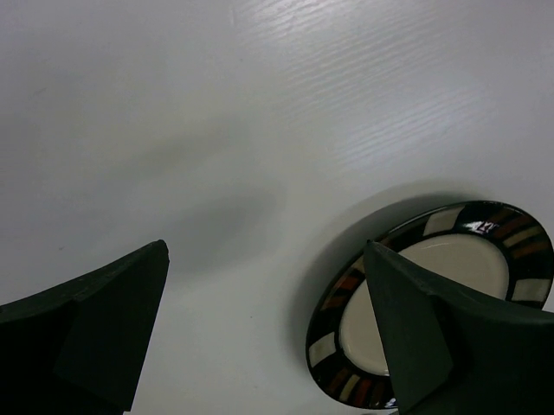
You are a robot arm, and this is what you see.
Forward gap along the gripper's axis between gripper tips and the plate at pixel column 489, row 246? 69 mm
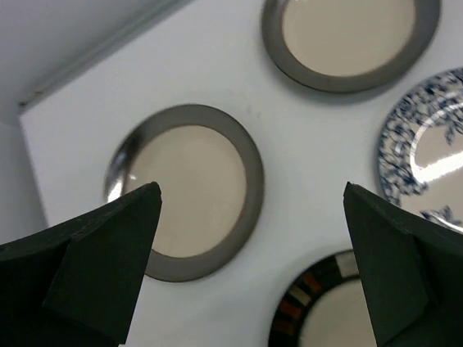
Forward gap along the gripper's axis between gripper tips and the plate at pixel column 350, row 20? 320 mm
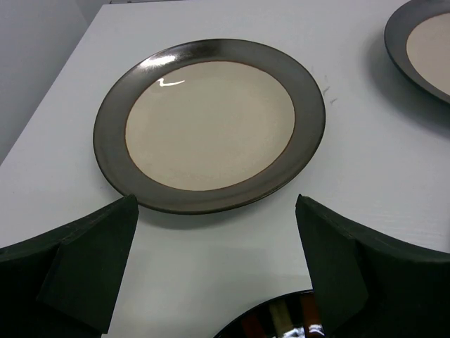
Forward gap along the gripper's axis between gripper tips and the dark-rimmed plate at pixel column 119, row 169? 81 mm
